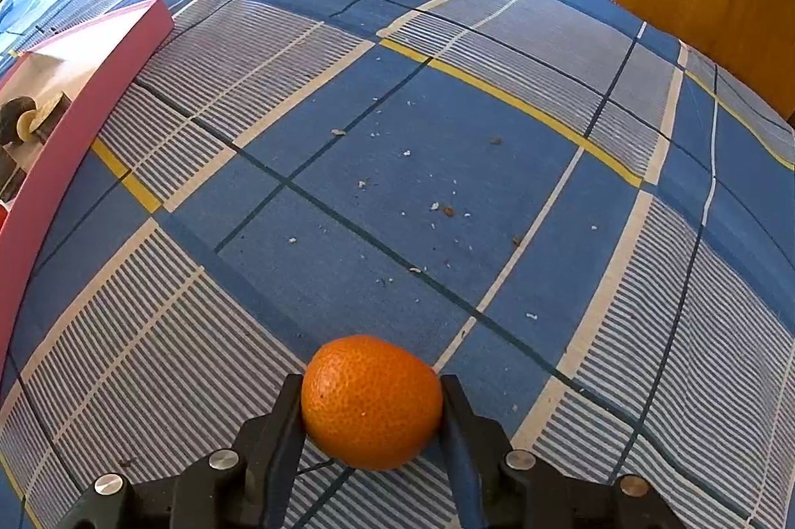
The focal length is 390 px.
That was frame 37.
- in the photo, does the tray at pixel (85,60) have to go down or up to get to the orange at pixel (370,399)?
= down
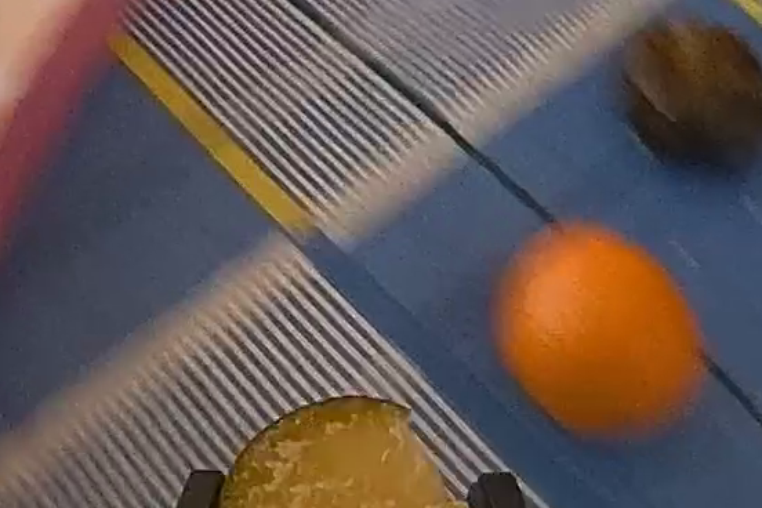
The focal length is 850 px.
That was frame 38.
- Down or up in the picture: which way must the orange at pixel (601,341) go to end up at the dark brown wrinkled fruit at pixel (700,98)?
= up
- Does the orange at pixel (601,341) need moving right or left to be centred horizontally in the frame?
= left
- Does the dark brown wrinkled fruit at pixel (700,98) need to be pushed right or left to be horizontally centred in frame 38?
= left
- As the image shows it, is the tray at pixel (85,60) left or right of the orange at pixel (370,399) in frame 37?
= left
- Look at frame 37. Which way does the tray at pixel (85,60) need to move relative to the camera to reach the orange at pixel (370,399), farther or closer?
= closer
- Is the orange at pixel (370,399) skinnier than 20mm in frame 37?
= No.
